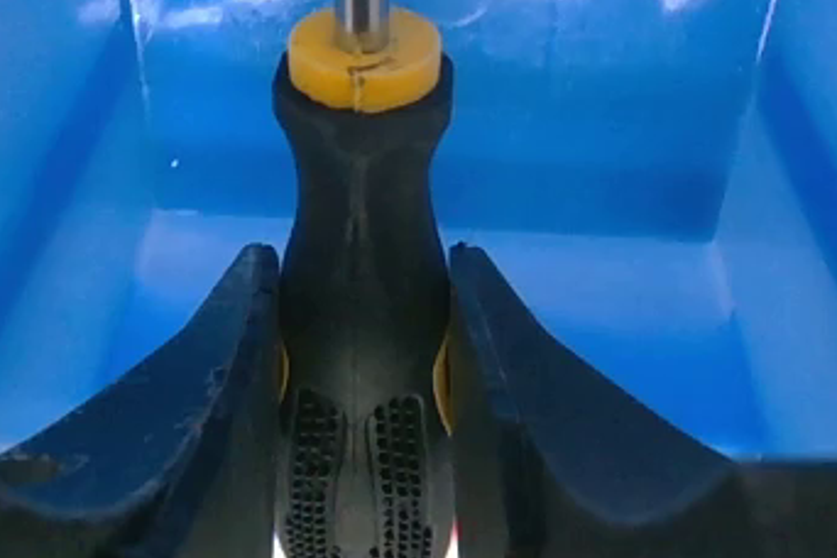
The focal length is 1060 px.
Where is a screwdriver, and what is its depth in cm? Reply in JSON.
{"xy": [360, 91], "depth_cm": 12.0}
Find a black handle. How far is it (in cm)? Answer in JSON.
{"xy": [360, 282], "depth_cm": 12.6}
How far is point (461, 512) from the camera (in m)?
0.12
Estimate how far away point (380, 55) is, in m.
0.12
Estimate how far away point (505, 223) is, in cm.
23.6
